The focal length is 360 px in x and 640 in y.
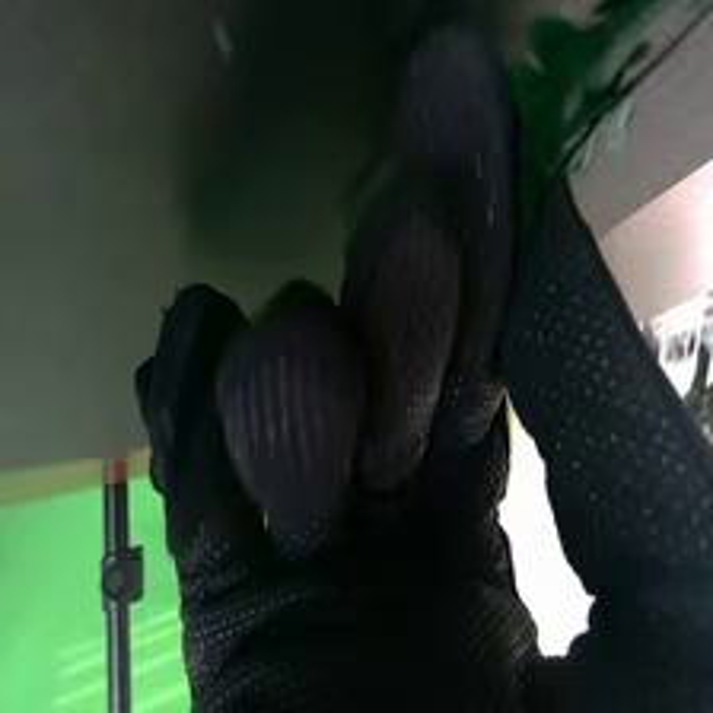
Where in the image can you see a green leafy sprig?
(561, 103)

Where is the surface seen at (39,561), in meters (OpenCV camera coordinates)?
(-0.835, 0.305, 0.930)

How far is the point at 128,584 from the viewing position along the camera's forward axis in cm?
36.3

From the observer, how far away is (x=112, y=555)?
0.358m

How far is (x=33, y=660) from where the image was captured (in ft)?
2.948

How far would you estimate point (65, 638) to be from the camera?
934 millimetres

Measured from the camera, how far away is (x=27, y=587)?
35.85 inches

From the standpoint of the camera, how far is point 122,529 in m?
0.369

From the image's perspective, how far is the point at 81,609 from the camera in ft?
3.144

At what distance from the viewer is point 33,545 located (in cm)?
92.8
